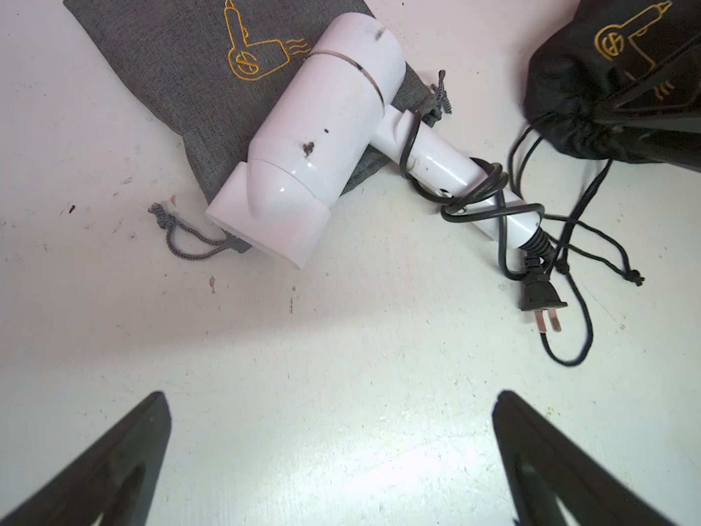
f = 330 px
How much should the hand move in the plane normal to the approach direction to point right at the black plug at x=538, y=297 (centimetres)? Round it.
right by 15, then down by 7

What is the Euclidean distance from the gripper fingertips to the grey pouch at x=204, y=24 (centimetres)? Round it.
25

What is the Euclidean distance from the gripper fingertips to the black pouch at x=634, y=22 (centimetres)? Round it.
37

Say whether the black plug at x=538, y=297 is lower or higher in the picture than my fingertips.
higher

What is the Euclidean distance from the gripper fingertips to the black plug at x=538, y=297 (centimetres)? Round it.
21

